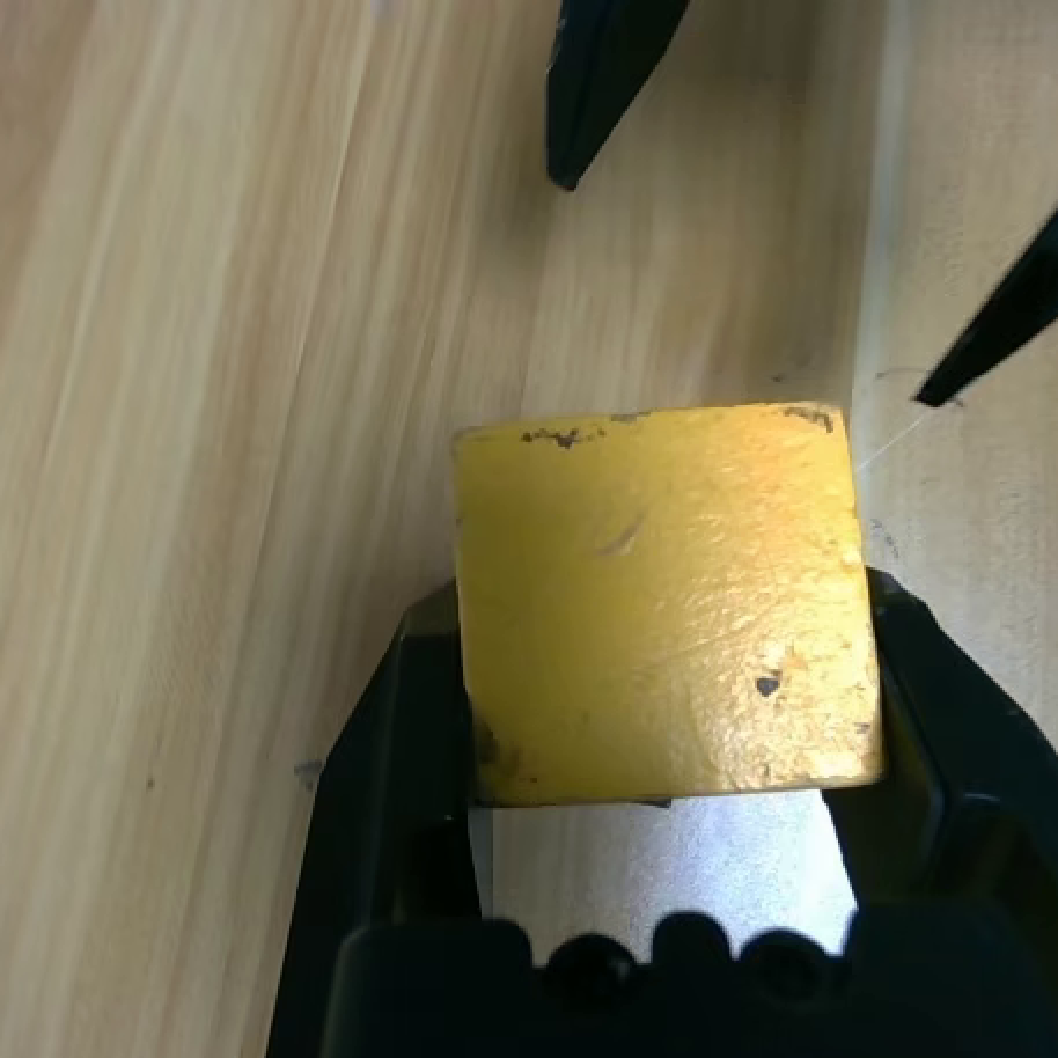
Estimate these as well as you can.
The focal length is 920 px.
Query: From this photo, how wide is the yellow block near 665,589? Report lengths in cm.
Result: Roughly 4.4 centimetres.
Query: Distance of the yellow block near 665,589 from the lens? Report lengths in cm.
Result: I'd estimate 9.9 centimetres.
